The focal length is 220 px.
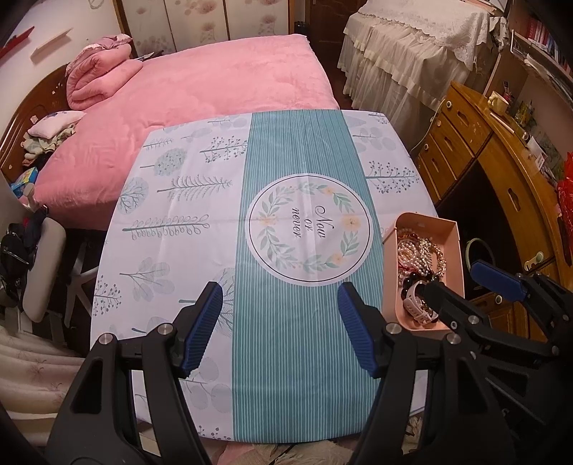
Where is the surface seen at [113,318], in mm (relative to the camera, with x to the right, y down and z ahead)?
(-284, 160, 268)

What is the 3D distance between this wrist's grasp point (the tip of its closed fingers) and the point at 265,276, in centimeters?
18.3

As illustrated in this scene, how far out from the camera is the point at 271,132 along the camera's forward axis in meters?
0.46

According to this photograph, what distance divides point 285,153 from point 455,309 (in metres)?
0.40

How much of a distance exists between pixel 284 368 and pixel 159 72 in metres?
1.83

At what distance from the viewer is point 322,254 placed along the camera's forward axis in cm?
32.1

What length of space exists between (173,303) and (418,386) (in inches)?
15.36

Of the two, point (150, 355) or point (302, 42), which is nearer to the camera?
point (150, 355)

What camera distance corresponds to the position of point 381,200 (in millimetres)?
367

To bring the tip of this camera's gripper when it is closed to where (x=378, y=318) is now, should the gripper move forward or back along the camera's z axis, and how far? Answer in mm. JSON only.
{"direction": "back", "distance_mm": 48}

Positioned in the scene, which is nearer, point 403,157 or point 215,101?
point 403,157

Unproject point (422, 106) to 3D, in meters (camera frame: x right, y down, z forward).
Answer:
(0.750, -0.631, 0.868)

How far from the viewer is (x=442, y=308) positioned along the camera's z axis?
0.321 ft

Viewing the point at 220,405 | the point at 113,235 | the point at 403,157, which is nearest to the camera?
the point at 220,405

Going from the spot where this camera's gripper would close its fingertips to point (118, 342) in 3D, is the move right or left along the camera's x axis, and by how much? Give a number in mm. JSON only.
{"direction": "left", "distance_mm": 71}

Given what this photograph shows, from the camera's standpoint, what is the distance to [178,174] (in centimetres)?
41.3

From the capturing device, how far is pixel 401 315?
266mm

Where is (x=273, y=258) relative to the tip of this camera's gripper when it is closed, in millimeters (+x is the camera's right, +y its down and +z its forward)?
(-11, 14, 191)

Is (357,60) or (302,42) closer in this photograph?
(302,42)

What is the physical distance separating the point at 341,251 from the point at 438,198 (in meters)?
0.93

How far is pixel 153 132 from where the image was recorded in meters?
0.51

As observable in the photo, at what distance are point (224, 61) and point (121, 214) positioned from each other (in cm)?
121.7

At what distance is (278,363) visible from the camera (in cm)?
24.7

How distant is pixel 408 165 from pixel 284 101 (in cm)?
54.6

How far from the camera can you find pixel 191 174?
41.0 cm

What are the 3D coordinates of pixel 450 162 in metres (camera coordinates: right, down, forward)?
(0.789, -0.291, 0.772)

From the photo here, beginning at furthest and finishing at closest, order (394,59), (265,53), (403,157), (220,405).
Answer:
1. (265,53)
2. (394,59)
3. (403,157)
4. (220,405)
